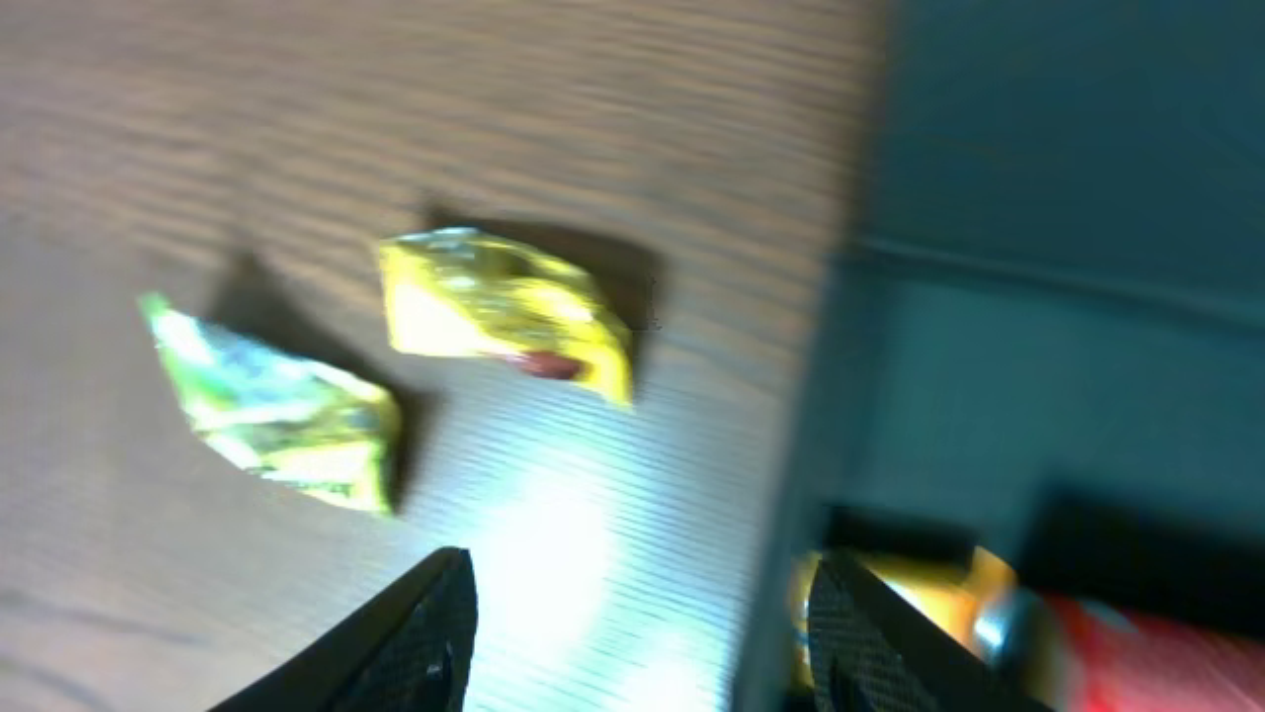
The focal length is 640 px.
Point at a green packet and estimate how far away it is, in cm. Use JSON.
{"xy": [301, 424], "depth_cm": 26.2}
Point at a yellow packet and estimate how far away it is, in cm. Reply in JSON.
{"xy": [495, 299], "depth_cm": 23.3}
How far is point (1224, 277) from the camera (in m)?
0.211
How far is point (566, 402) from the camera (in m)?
0.263
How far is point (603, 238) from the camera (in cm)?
25.2
